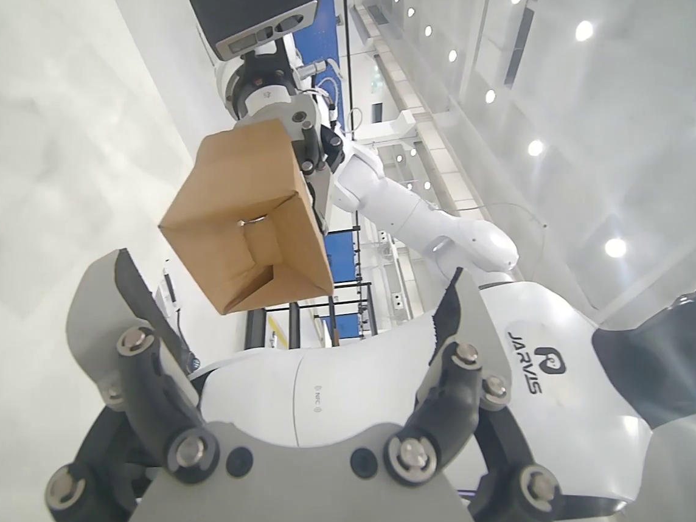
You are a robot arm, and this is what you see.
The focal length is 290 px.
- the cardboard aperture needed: 8 centimeters.
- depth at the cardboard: 19 centimeters.
